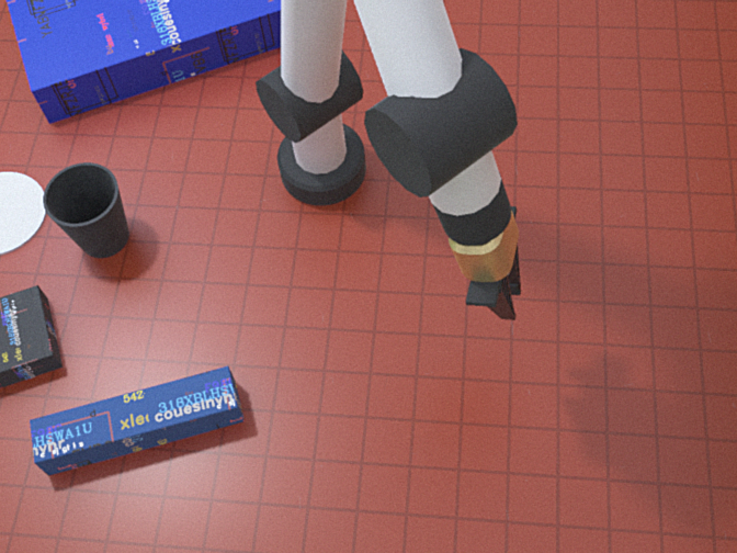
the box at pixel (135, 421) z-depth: 0.92 m
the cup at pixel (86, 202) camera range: 1.04 m
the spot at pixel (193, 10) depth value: 1.13 m
